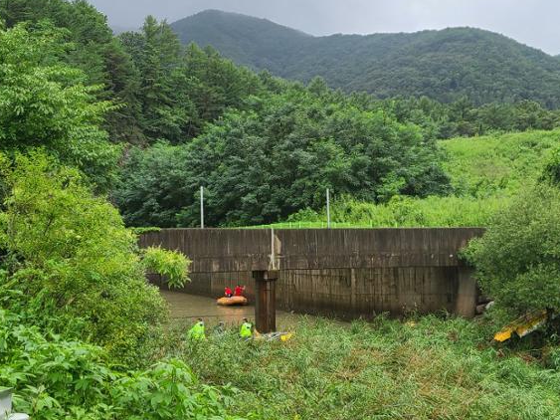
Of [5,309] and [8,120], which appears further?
[8,120]

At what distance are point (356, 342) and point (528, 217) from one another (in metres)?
6.11

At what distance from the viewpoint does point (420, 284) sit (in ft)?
70.1

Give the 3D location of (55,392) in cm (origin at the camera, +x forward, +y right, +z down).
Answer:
(498, -202, 164)

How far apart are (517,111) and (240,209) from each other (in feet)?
132

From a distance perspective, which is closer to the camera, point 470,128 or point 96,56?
point 96,56

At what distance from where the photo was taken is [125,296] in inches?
319

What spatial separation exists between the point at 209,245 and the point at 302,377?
7.23 m

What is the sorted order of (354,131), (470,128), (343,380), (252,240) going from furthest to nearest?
(470,128), (354,131), (252,240), (343,380)

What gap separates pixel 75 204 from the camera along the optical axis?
8.67 m

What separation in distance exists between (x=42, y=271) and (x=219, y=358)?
4.02 meters

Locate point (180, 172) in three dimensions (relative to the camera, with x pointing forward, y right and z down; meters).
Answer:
(35.61, -6.38, -2.39)

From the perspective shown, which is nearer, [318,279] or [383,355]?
[383,355]

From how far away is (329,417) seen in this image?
6841mm

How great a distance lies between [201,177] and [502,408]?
88.5 feet

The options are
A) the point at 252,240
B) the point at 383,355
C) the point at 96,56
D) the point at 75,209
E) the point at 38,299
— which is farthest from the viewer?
the point at 96,56

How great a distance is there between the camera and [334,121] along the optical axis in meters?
32.7

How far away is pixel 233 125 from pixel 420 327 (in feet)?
68.6

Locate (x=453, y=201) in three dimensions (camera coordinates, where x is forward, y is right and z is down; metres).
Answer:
(26.38, 8.29, -0.41)

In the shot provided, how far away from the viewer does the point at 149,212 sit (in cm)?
3728

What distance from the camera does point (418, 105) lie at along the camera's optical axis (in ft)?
196

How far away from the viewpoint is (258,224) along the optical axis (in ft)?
104

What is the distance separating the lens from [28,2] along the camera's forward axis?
46.9 metres
